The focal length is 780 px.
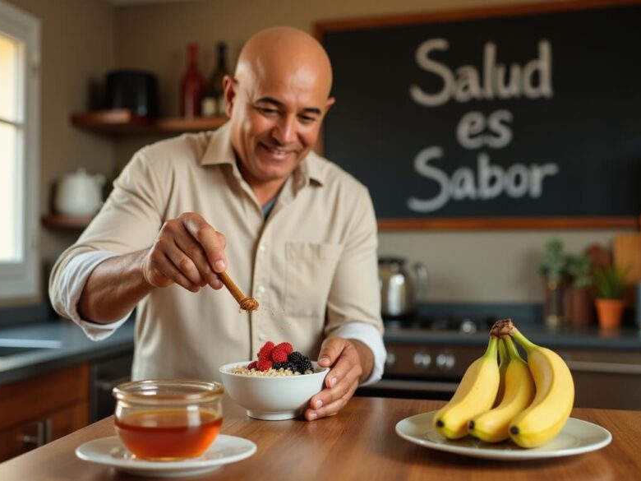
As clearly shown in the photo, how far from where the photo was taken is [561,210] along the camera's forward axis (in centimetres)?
343

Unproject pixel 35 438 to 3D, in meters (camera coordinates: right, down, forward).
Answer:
(-0.83, 0.58, 2.26)

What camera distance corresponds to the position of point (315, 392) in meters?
1.25

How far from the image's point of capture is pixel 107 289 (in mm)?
1431

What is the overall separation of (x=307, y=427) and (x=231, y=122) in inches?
33.5

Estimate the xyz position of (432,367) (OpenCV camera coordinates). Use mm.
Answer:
(422, 477, 2969)

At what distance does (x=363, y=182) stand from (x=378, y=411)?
7.72ft

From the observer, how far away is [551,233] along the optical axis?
347 centimetres

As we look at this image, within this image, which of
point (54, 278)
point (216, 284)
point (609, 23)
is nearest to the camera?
point (216, 284)

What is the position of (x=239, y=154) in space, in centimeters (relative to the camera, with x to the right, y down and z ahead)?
(-19, -20, 181)

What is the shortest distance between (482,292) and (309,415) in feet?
7.90

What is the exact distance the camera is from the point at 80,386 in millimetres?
2486

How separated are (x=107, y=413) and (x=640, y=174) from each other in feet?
7.70

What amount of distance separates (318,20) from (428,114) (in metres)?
0.70

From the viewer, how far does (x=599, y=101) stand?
3.40 m

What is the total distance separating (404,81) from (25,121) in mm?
1673

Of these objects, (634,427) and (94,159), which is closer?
(634,427)

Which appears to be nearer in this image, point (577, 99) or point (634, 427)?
point (634, 427)

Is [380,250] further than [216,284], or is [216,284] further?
[380,250]

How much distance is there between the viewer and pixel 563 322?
3.35 m

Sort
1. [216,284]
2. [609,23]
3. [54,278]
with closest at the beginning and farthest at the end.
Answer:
1. [216,284]
2. [54,278]
3. [609,23]

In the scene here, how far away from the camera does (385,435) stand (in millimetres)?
1168

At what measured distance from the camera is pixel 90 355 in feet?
8.21
